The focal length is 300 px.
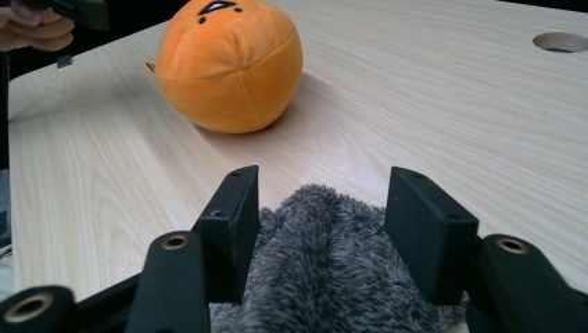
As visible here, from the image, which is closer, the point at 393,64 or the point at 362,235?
the point at 362,235

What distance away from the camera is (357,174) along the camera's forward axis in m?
0.227

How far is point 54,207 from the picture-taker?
25.3 cm

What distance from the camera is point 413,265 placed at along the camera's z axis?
8.4 cm

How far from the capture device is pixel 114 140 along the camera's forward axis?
12.22 inches

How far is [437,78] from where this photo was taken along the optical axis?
299 millimetres

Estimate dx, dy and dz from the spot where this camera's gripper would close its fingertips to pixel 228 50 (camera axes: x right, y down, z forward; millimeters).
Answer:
(-55, -88, 99)

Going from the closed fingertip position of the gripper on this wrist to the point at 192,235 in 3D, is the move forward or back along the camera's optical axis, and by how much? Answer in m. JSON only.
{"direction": "back", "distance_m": 0.043}

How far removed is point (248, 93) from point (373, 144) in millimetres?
108

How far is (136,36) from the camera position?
0.538 metres

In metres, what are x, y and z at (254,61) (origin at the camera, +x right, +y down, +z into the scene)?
(-0.028, -0.075, 0.217)

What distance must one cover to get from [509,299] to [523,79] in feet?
0.991

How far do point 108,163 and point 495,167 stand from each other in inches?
12.87

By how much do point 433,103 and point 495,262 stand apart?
242mm

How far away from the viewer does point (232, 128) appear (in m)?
0.252

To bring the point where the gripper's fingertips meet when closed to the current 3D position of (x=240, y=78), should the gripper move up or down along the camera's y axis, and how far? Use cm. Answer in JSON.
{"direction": "up", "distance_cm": 7.0}

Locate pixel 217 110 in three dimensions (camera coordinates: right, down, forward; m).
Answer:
(-0.059, -0.043, 0.233)

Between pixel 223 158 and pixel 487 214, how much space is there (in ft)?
0.658

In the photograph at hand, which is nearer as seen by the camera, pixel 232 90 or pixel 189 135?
pixel 232 90

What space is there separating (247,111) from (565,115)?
250 millimetres

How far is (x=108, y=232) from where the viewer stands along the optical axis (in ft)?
0.737

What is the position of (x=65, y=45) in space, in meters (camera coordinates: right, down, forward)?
(-0.232, -0.124, 0.305)

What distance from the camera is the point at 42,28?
0.278 metres

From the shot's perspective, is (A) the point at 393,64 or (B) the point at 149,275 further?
(A) the point at 393,64

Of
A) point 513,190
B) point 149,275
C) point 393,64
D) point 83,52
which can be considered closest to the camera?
point 149,275

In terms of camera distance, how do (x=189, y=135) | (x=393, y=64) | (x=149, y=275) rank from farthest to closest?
(x=393, y=64), (x=189, y=135), (x=149, y=275)

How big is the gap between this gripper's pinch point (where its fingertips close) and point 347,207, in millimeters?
74
